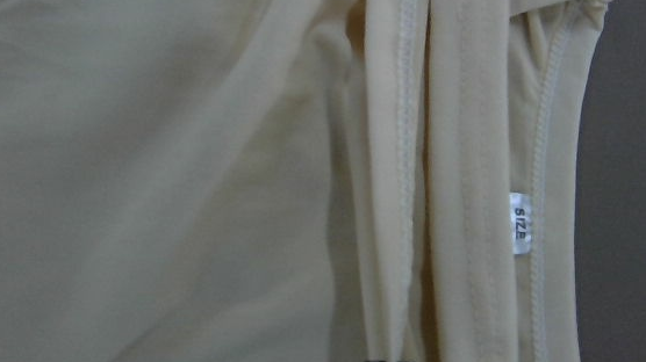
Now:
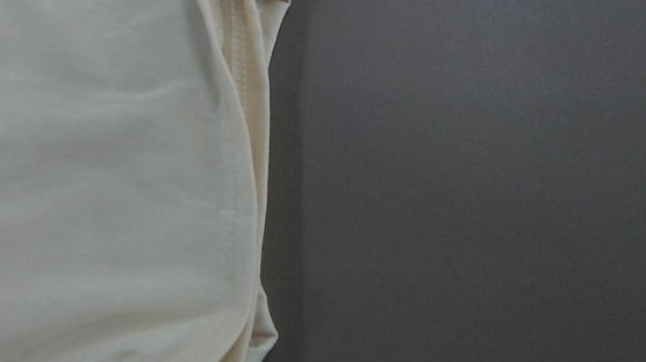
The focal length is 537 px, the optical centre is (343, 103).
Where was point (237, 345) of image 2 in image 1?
out of view
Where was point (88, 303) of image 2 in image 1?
out of view
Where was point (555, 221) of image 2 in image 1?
out of view
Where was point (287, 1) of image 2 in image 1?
[598, 29]
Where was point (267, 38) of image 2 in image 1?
[575, 74]
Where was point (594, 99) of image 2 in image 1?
out of view
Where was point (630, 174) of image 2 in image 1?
out of view
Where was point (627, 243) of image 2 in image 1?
out of view
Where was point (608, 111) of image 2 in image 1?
out of view
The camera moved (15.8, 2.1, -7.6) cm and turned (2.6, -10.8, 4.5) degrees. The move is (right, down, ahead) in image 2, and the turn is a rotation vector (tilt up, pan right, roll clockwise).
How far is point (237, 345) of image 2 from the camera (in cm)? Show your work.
Match in image 1: out of view, so can't triangulate
Depth by eye ≈ 22.3 cm
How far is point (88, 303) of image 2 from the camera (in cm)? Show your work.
Match in image 1: out of view, so can't triangulate
Depth by eye ≈ 23.0 cm
